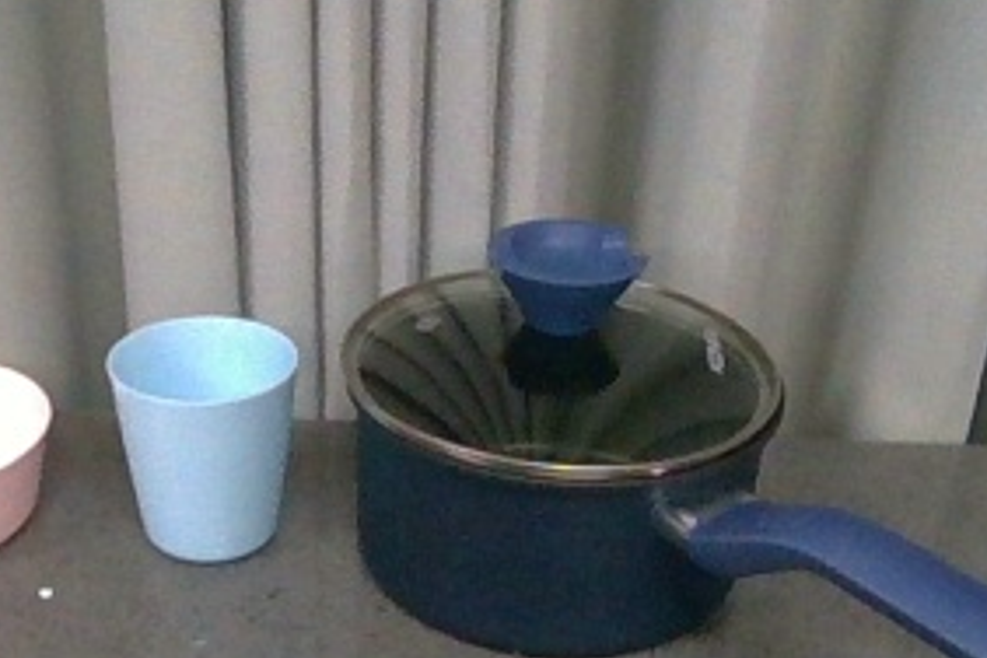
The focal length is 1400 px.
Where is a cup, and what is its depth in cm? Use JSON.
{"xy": [211, 502], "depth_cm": 56.8}
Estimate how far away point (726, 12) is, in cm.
57.9
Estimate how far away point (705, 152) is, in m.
0.614
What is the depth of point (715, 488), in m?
0.494
